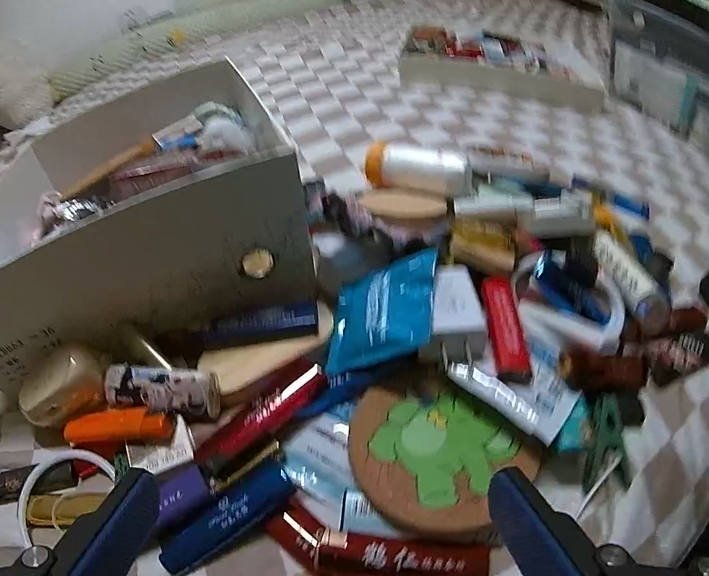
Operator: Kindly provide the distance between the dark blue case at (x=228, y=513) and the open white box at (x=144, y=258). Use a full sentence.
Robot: The Euclidean distance from the dark blue case at (x=228, y=513) to the open white box at (x=144, y=258) measures 14.1 cm.
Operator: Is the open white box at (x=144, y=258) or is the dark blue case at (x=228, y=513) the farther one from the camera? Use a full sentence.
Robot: For the open white box at (x=144, y=258) versus the dark blue case at (x=228, y=513), the deeper object is the open white box.
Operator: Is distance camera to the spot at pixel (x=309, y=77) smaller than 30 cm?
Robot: no
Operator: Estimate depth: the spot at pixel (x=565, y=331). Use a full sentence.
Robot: The spot at pixel (x=565, y=331) has a depth from the camera of 19.9 cm.
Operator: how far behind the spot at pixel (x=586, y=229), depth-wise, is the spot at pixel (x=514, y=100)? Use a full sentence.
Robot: The distance from the camera to the spot at pixel (x=514, y=100) minus the distance to the spot at pixel (x=586, y=229) comes out to 24.4 cm.
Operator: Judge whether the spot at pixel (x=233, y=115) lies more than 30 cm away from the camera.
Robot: yes
